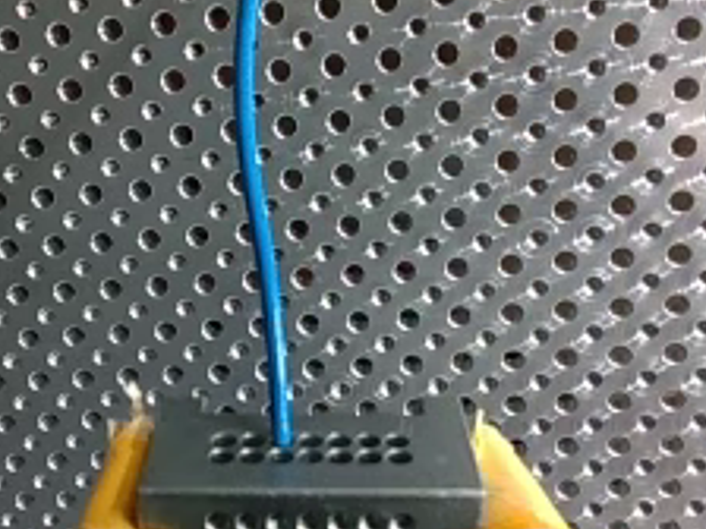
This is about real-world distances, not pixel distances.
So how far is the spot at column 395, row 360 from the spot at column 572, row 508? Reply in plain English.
Approximately 100 millimeters.

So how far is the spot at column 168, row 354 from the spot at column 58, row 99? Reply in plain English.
Approximately 110 millimeters.

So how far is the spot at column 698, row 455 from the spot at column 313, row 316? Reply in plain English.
Approximately 163 millimeters.

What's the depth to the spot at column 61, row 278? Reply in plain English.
381 millimeters from the camera.

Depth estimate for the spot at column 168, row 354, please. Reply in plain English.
The depth is 389 millimeters.

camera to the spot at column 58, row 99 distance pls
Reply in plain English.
About 357 millimeters.

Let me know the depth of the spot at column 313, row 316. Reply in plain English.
The camera is 384 millimeters from the spot at column 313, row 316.

